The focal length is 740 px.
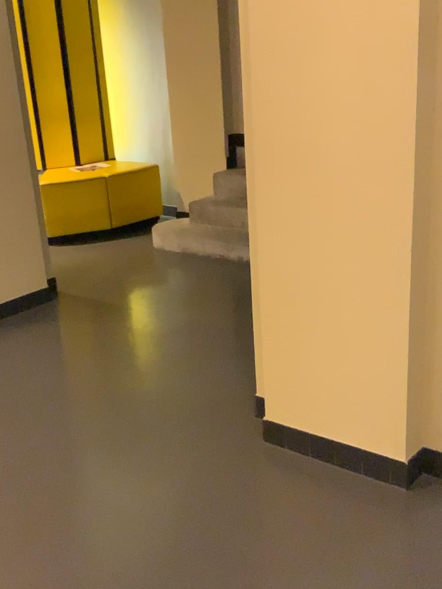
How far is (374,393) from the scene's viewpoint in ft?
7.78

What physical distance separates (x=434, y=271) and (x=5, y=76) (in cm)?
270

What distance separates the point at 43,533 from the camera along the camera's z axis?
2267mm

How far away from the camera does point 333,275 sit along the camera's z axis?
235cm

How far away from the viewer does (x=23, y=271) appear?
4.28 m

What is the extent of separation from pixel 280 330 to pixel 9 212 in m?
2.20

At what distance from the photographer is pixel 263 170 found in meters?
2.37

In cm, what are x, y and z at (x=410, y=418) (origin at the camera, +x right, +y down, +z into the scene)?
(59, 39, 236)

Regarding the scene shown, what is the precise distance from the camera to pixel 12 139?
4.03 metres

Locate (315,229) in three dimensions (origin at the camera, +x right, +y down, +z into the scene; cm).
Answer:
(30, -20, 235)

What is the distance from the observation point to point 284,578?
6.66 ft

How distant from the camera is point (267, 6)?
2207 millimetres

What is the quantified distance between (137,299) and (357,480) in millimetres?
2199

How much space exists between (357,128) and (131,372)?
1.68 metres

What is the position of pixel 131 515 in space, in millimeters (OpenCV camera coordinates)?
(-286, 703, 2339)

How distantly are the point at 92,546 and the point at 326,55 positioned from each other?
1588 mm

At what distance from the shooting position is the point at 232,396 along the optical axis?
10.1 feet
